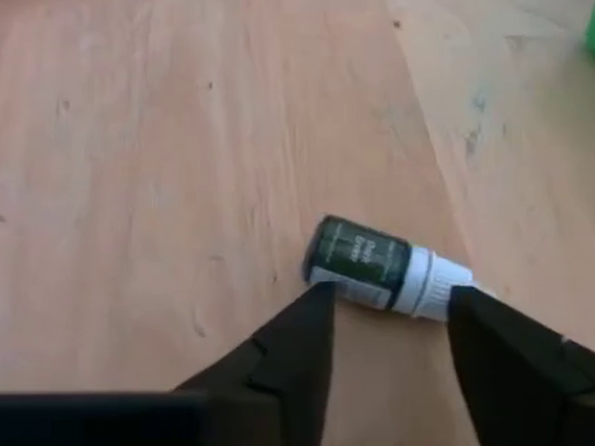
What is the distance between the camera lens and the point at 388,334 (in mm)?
116

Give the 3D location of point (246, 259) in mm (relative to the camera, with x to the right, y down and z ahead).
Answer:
(-13, 10, 125)

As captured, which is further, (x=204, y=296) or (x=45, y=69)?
(x=45, y=69)

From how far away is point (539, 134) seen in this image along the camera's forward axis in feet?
0.51

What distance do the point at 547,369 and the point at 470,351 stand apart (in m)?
0.03

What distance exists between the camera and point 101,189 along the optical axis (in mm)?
134

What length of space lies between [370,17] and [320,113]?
0.06 metres

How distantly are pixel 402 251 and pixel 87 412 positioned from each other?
3.38 inches

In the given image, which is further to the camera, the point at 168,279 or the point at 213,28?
the point at 213,28

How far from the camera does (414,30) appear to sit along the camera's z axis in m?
0.18

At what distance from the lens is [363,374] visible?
0.11 meters

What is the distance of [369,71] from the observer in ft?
0.54

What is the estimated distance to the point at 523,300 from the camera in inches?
4.78

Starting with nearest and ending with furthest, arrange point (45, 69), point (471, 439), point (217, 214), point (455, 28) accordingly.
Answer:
point (471, 439)
point (217, 214)
point (45, 69)
point (455, 28)

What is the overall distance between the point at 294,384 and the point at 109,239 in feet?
0.27

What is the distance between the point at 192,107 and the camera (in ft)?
0.50

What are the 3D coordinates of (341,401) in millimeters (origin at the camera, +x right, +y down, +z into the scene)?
(10, 42, 107)

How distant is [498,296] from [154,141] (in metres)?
0.11

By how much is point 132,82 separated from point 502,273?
0.13 meters

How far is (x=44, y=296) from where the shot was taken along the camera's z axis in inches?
4.64

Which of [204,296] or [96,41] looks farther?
[96,41]

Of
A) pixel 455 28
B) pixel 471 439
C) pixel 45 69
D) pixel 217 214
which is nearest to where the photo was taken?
pixel 471 439

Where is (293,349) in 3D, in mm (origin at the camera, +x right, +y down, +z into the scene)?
(0, 20, 72)
